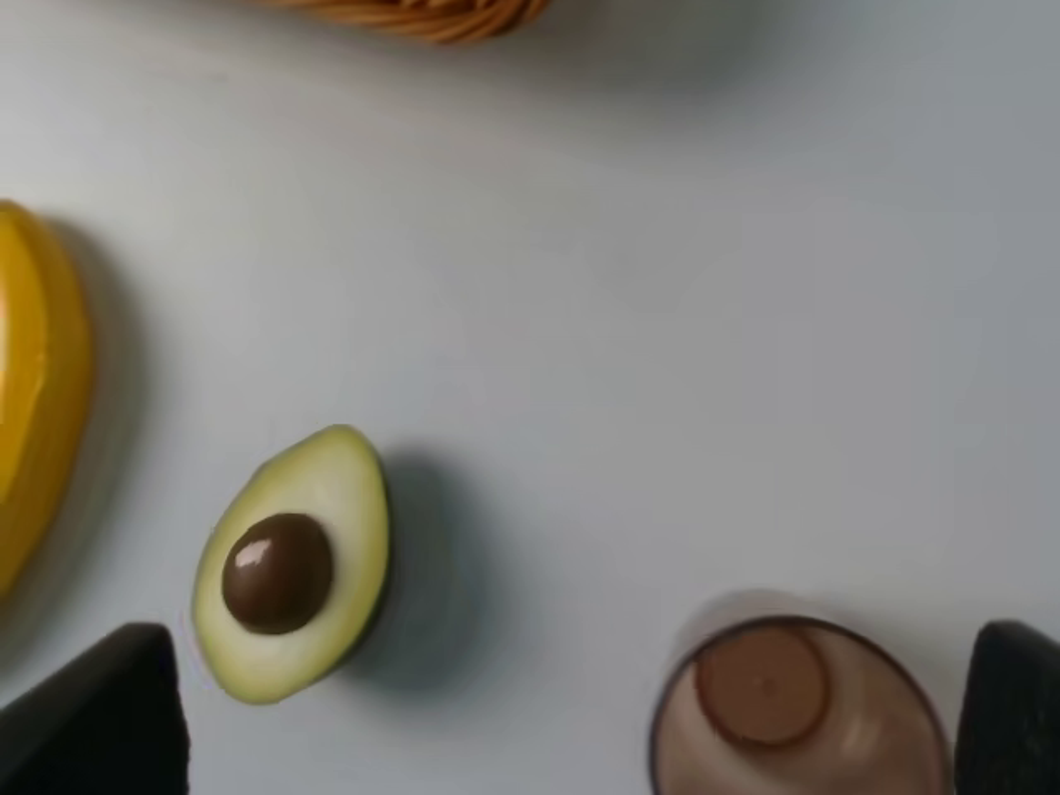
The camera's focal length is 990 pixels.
Prompt: Dragging a cursor across the photo from the right edge to the left edge, which would it pass first, the avocado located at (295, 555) or the brown cup?
A. the avocado B. the brown cup
Response: B.

Prompt: Which direction, left or right, must x grow across the image so that the avocado gets a smaller x than the brown cup?
A. right B. left
Response: A.

Prompt: In a coordinate system for this image where y increases upward, would the avocado get a higher y value than the brown cup?
A. no B. yes
Response: B.

Prompt: If a printer prints this photo starting from its top edge, which of the brown cup or the avocado gets printed first?
A. the brown cup B. the avocado
Response: B.

